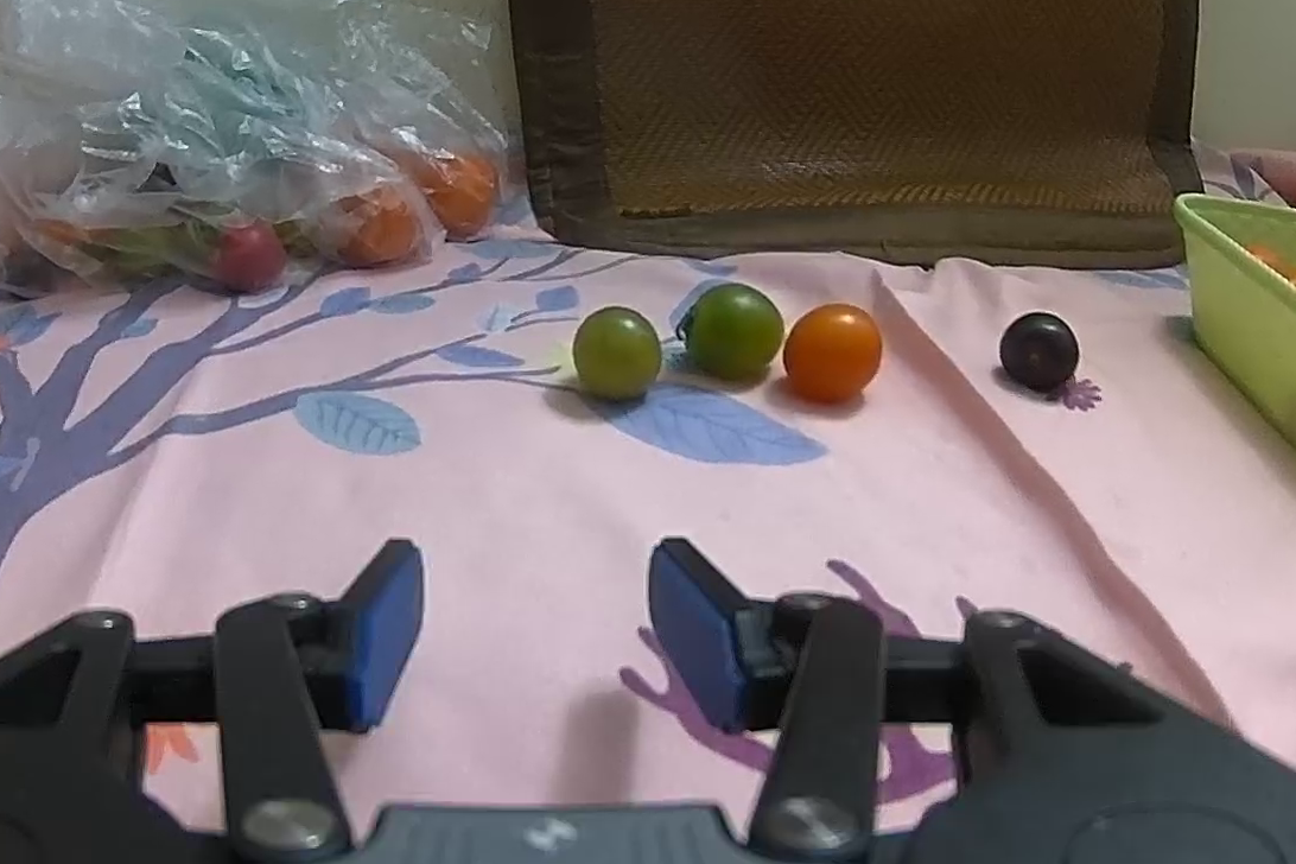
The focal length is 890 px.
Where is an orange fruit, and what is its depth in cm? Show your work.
Pixel: (831, 353)
Edge pixels: (833, 303), (833, 406)
Apparent span = 406 - 303 = 103 px
Real span ≈ 3.0 cm
Distance from the camera = focal length * real span / apparent span = 890 * 3.0 / 103 = 25.9 cm
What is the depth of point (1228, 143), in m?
0.428
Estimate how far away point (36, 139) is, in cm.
28.1
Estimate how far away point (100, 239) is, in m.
0.316
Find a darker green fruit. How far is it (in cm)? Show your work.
Pixel: (732, 330)
Edge pixels: (687, 311), (777, 355)
Apparent span = sqrt((777 - 687)^2 + (355 - 311)^2) = 100 px
Real span ≈ 3.0 cm
Distance from the camera = focal length * real span / apparent span = 890 * 3.0 / 100 = 26.7 cm
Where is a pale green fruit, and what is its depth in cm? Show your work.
Pixel: (617, 353)
Edge pixels: (617, 306), (617, 404)
Apparent span = 404 - 306 = 98 px
Real span ≈ 2.8 cm
Distance from the camera = focal length * real span / apparent span = 890 * 2.8 / 98 = 25.4 cm
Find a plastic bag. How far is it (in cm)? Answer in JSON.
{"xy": [197, 134], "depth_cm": 30.3}
